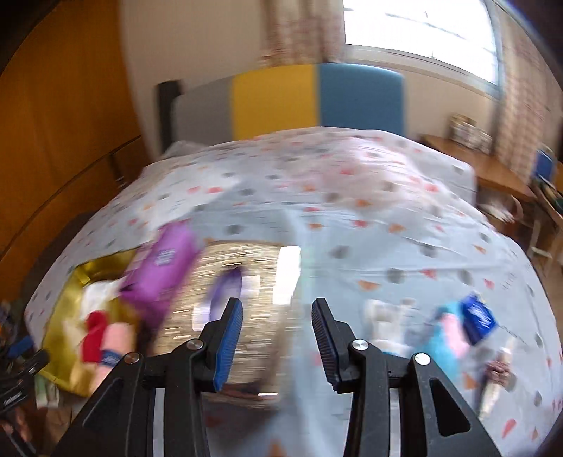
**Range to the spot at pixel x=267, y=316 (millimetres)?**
177 millimetres

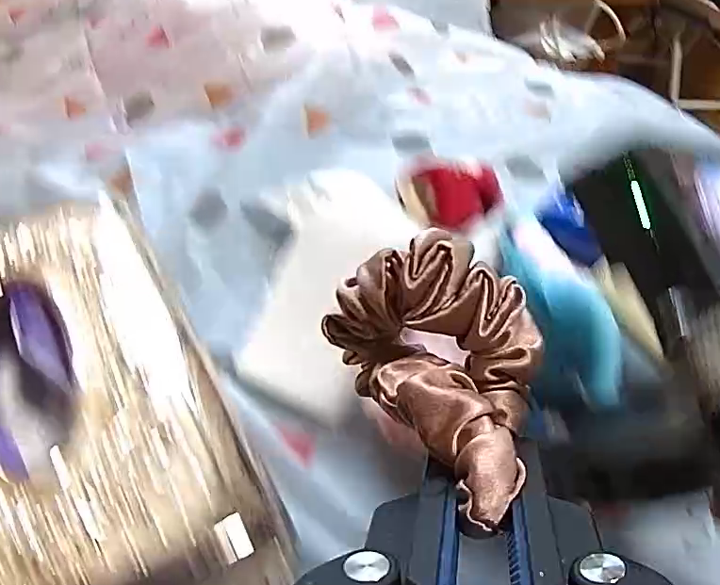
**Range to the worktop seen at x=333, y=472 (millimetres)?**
257 millimetres

